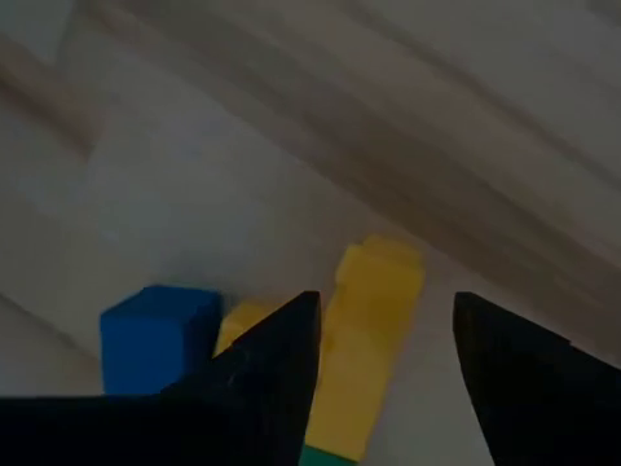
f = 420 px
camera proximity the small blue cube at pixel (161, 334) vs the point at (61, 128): The small blue cube at pixel (161, 334).
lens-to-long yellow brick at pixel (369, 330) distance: 12 cm.
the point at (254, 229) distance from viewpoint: 16 cm.
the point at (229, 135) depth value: 15 cm.
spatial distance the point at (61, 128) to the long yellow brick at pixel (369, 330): 13 cm.
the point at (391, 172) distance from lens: 14 cm.
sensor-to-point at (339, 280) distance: 12 cm.
